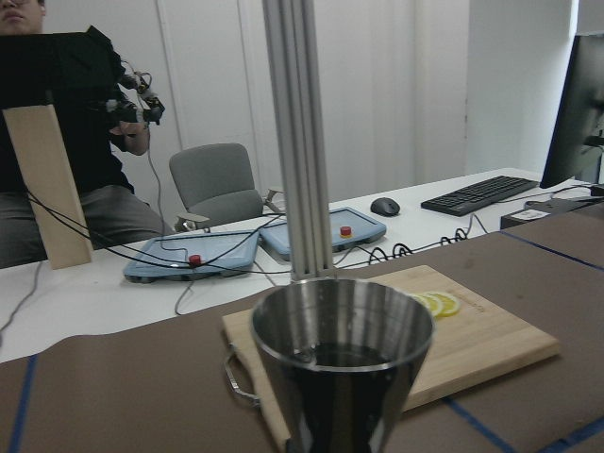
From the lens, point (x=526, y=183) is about 1449 millimetres away.
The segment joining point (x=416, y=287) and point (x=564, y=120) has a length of 572 millimetres.
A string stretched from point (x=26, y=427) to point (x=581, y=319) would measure 644 millimetres.
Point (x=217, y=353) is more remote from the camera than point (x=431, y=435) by 141 millimetres.
